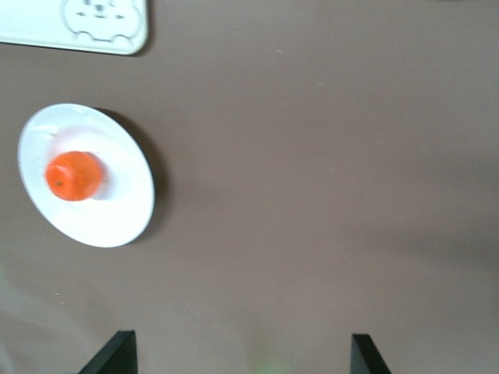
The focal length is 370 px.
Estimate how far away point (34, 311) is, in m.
0.74
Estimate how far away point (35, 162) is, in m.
0.56
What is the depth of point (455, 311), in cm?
53.1
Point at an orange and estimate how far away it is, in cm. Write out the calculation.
Location: (74, 173)
Endpoints: (73, 152), (73, 200)
Size in pixels = 200 - 152 = 48 px
Real size ≈ 7.0 cm
Distance from the camera = focal length · real size / size in pixels = 370 · 7.0 / 48 = 54.0 cm
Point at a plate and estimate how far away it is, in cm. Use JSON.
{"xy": [108, 220], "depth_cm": 59.1}
